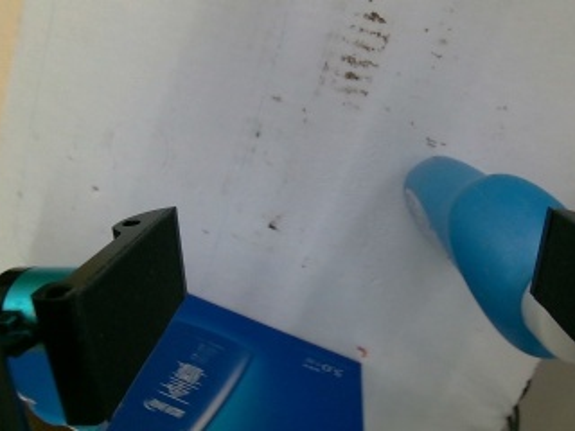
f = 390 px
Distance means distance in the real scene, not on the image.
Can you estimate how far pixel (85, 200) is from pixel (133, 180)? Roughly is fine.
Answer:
approx. 5 centimeters
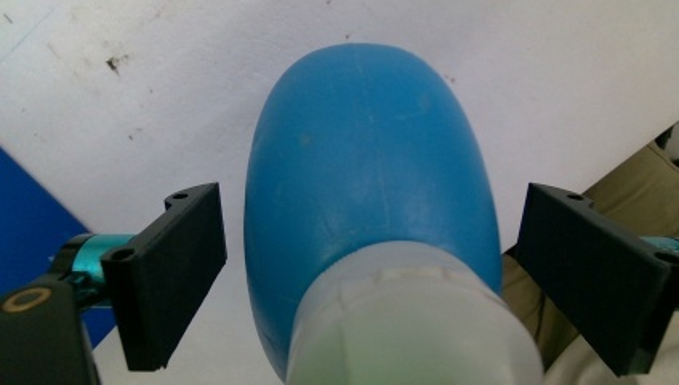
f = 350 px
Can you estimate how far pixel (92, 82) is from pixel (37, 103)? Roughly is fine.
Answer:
approx. 4 centimeters
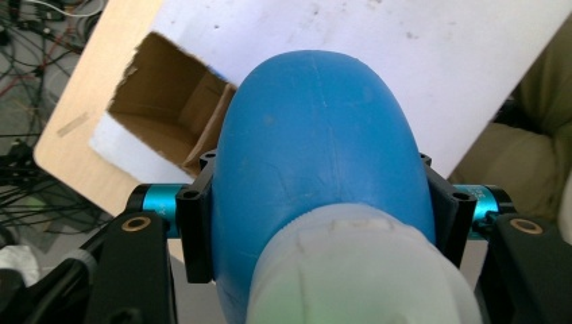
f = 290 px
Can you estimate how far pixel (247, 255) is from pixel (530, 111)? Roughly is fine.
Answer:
approx. 72 centimeters
